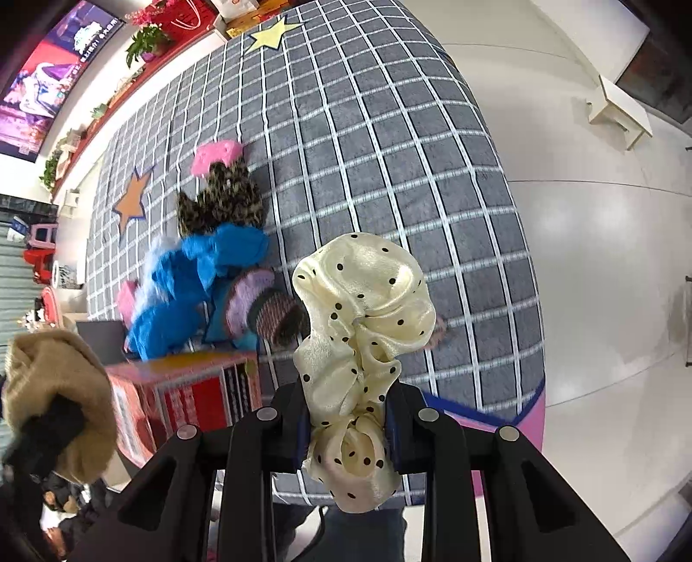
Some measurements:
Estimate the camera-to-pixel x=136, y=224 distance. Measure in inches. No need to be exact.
13

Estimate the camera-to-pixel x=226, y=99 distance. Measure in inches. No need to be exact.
11

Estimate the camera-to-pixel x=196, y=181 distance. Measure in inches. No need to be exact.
12

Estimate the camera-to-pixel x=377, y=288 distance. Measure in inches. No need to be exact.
4

